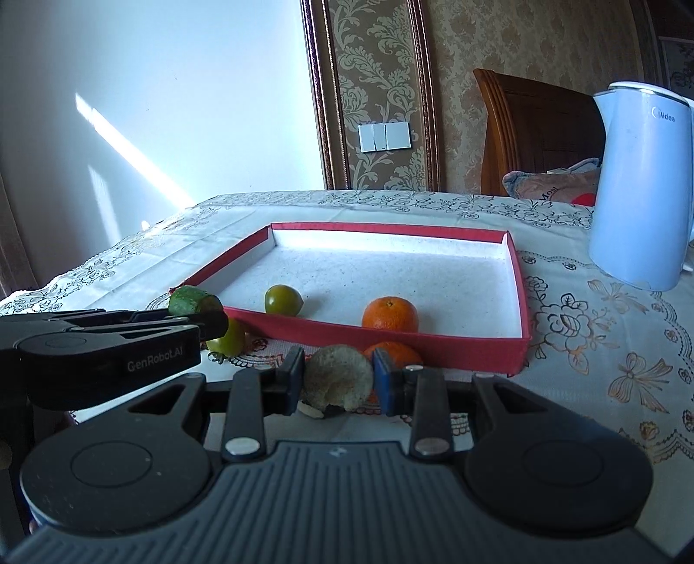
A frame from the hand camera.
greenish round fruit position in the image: (283, 300)
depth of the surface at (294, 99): 89.3 cm
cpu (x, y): no cpu in this image
